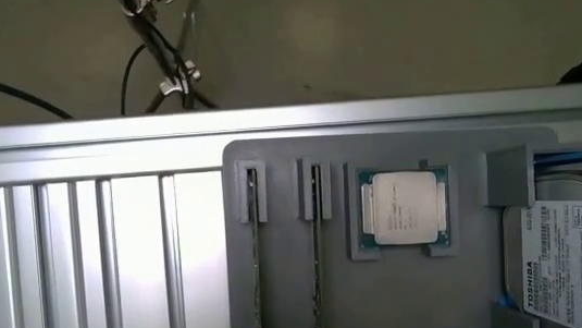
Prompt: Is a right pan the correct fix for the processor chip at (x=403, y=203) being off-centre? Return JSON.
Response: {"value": "yes"}

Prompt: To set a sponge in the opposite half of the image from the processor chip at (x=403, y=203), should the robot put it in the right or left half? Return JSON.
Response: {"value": "left"}

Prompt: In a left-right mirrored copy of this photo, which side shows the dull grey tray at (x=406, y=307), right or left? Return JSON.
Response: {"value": "left"}

